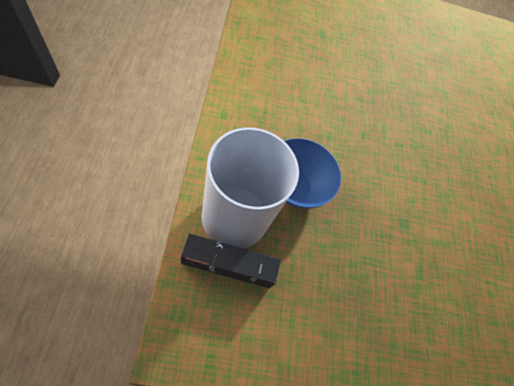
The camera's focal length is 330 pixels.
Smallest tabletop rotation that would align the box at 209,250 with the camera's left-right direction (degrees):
13 degrees
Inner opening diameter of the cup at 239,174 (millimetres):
93 mm
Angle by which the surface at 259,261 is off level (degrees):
0 degrees
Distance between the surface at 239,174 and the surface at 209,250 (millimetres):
114 mm
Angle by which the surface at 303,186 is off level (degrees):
0 degrees
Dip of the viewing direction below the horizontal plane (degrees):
63 degrees
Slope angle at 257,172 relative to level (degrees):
90 degrees
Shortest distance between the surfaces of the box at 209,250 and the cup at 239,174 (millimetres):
5 mm
